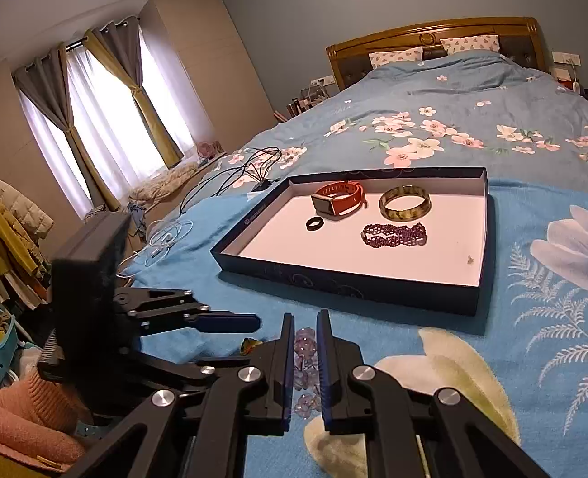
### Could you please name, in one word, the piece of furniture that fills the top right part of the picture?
Bed

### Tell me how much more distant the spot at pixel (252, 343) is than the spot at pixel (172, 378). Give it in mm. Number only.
78

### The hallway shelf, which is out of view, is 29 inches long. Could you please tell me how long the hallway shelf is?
The hallway shelf is 29 inches long.

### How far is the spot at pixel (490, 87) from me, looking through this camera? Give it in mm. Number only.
1034

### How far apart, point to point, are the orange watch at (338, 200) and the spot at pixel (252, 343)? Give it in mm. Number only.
198

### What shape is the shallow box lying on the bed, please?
It is rectangular.

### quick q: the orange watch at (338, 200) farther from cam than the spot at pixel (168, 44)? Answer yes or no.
no

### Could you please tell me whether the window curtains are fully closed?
No, they are not.

